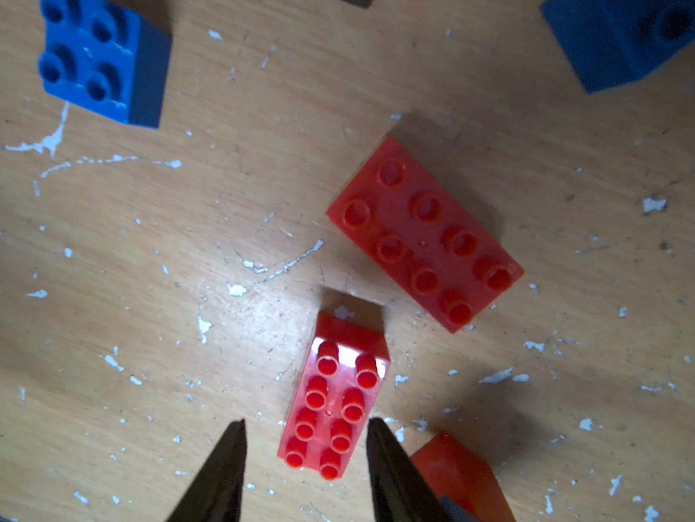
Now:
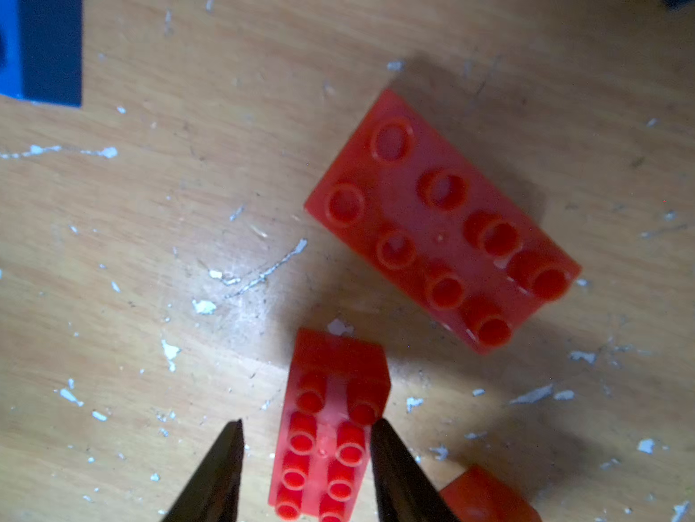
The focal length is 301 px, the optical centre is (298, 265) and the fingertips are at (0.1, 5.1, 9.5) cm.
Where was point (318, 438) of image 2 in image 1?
[327, 400]
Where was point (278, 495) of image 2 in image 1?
[287, 448]
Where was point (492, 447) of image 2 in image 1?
[463, 421]
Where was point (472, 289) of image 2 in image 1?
[445, 281]
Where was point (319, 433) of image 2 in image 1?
[329, 396]
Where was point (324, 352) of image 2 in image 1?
[332, 331]
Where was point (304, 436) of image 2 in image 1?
[317, 394]
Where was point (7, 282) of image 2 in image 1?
[75, 261]
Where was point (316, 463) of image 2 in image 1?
[322, 422]
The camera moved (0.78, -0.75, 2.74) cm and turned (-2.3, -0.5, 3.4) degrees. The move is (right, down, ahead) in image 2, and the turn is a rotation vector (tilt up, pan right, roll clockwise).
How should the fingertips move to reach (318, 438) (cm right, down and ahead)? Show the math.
In image 1: (327, 400)
Lens distortion: small
Without the rotation = (327, 400) rotated by (2.3, 0.5, -3.4) degrees = (337, 384)
Shift in y = 384 - 438 = -54 px
Pixels from centre = 384 - 265 = 119 px
Depth = (focal length * move down - pixels from centre * move ahead) / shift = (301 * (-0.75) - 119 * 2.74) / (-54) = (-225.75 - 326.06) / (-54) = -551.81 / (-54) = 10.2 cm
Right of the camera ≈ 0.7 cm
Down from the camera ≈ 5.5 cm
Offset = (right, down, depth) - fingertips = (0.7, 5.5, 10.2) - (0.1, 5.1, 9.5) = (0.6, 0.4, 0.7) cm
Would closing now pinch that exact spot? yes
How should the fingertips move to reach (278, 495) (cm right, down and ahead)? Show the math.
In image 1: (287, 448)
Lens distortion: small
Without the rotation = (287, 448) rotated by (2.3, 0.5, -3.4) degrees = (300, 432)
Shift in y = 432 - 495 = -63 px
Pixels from centre = 432 - 265 = 167 px
Depth = (focal length * move down - pixels from centre * move ahead) / shift = (301 * (-0.75) - 167 * 2.74) / (-63) = (-225.75 - 457.58) / (-63) = -683.33 / (-63) = 10.8 cm
Right of the camera ≈ -0.7 cm
Down from the camera ≈ 7.7 cm
Offset = (right, down, depth) - fingertips = (-0.7, 7.7, 10.8) - (0.1, 5.1, 9.5) = (-0.8, 2.6, 1.3) cm
Would closing now pinch that exact spot? no
